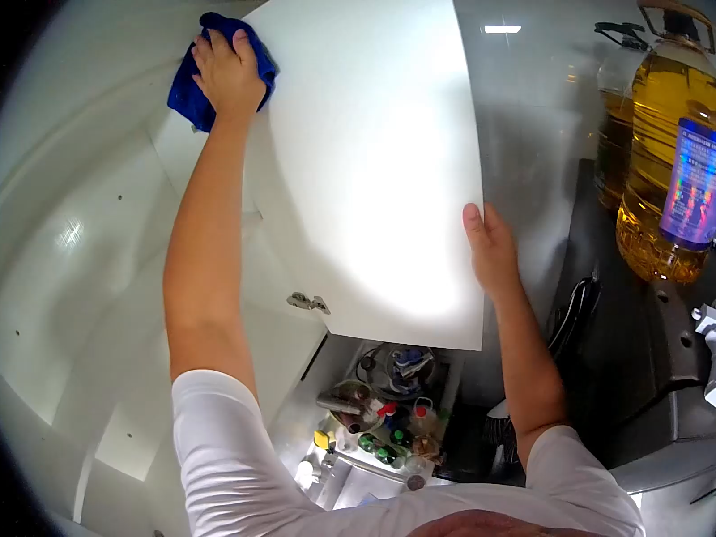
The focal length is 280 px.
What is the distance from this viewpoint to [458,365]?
1.246 meters

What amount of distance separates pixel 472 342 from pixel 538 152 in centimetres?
48.9

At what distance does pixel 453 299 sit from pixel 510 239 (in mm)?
157

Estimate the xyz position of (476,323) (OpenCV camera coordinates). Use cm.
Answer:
(21.8, 10.3, 47.3)

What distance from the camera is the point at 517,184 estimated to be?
0.606 meters

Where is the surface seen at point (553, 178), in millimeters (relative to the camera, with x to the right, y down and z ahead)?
(484, -233, 537)

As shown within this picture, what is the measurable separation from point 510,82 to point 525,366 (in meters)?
0.651

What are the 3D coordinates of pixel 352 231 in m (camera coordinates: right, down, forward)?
(-0.009, -0.059, 0.439)

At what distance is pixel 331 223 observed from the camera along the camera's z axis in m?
0.441

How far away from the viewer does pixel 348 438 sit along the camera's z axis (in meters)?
1.155

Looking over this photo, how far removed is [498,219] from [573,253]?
1.674 feet

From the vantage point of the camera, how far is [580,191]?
51.9 centimetres

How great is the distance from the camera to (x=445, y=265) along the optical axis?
0.413 meters

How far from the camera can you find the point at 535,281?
750 millimetres

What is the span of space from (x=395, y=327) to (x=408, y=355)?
0.741 meters

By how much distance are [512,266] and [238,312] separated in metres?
0.341

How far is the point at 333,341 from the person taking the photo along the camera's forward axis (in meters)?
1.220

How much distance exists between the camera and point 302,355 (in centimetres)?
64.7
